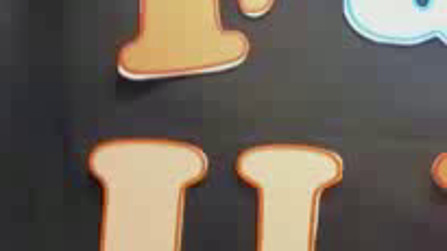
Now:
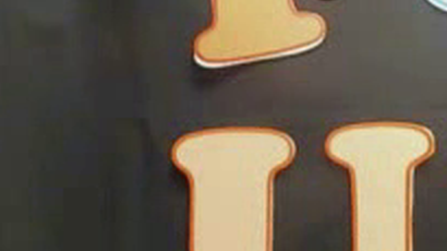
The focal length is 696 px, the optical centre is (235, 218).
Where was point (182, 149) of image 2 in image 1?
[99, 157]
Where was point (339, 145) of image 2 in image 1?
[250, 164]
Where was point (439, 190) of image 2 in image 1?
[345, 215]
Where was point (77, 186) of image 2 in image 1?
out of view
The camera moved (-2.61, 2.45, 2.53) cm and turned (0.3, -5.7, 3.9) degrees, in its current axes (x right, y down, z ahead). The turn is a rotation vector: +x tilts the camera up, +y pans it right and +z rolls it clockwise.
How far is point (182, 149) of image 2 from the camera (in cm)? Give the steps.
Match in image 1: (99, 157)
Lens distortion: too large to triangulate
Estimated depth ≈ 90.0 cm
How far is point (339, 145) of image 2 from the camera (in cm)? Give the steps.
Match in image 1: (250, 164)
Lens distortion: too large to triangulate
Estimated depth ≈ 84.5 cm
